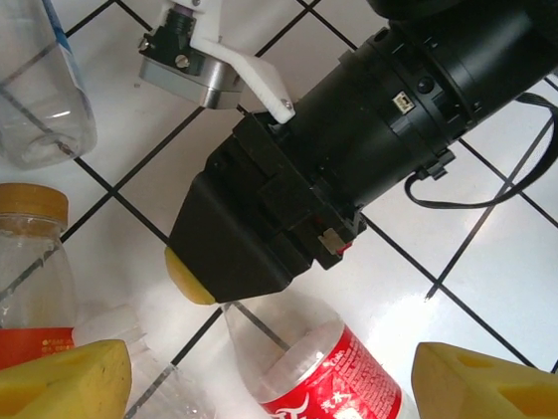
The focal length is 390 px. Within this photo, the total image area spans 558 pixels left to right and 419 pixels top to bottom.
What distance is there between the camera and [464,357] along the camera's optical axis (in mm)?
81

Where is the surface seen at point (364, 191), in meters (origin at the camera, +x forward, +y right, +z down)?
(0.164, 0.035, -0.007)

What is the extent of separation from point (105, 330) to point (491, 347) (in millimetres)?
245

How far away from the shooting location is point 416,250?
0.273m

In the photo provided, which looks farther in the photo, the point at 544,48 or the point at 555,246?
the point at 555,246

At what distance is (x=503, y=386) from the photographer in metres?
0.070

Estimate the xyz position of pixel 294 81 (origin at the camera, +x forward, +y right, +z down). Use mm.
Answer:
(286, 11, -92)

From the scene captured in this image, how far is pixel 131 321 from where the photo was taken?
193 millimetres

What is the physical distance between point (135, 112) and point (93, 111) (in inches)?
1.04

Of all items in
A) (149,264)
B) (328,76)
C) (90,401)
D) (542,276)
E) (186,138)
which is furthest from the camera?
(542,276)

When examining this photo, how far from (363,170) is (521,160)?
21.4 centimetres

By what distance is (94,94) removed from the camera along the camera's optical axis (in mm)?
256

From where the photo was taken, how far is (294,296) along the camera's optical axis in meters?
0.251

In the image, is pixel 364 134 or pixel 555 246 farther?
pixel 555 246

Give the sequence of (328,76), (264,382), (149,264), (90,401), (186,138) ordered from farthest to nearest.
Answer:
(186,138)
(149,264)
(264,382)
(328,76)
(90,401)

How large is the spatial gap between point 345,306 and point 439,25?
6.81 inches

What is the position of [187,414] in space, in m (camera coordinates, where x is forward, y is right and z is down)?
(0.184, -0.044, 0.098)

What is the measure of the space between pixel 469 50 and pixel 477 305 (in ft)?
0.641

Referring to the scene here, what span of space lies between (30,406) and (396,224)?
0.809 ft

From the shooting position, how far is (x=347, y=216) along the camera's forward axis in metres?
0.152

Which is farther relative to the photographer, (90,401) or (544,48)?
(544,48)

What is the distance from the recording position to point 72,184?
24.1 cm

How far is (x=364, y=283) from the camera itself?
0.857 ft
